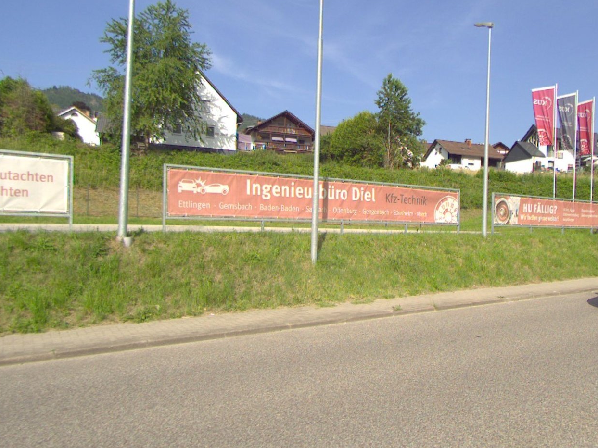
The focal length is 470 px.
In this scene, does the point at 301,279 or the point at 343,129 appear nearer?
the point at 301,279

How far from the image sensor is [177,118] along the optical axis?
52036 millimetres

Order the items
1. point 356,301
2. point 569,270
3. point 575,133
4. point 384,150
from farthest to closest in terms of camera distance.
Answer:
point 384,150 > point 575,133 > point 569,270 > point 356,301

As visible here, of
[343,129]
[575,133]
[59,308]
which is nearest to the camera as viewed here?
[59,308]

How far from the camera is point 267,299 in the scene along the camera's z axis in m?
8.24

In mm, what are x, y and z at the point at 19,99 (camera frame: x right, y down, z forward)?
(-25061, -10776, 43793)

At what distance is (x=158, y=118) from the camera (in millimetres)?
51472

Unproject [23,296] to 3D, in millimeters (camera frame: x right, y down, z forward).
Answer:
(-3771, 954, 6684)

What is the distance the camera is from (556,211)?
1622cm

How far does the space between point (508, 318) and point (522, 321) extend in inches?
8.5

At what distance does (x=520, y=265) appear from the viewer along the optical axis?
12387 millimetres

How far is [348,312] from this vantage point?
770 cm

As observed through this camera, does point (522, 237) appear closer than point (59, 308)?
No

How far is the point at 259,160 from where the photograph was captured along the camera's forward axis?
4473cm

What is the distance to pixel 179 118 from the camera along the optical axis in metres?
43.5

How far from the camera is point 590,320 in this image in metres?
7.28

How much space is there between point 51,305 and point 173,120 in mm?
39136

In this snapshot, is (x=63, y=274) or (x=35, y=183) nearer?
(x=63, y=274)

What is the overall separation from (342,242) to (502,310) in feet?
11.8

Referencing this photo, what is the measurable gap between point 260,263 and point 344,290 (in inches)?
66.3

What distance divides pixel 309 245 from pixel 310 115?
2.47 meters

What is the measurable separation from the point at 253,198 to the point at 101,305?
13.0ft

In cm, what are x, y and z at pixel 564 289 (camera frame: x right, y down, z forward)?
(611, 145, 1064)
